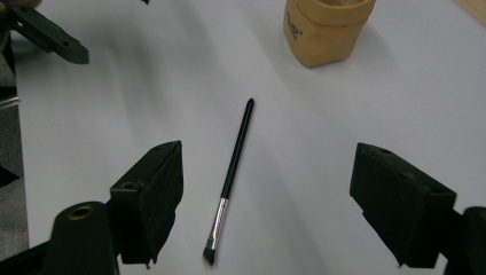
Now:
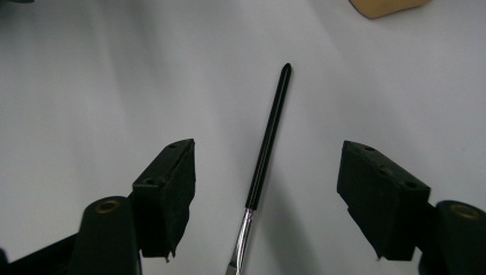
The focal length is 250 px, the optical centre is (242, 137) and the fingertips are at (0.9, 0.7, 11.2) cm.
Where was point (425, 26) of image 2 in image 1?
[347, 73]
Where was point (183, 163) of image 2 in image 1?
[168, 166]
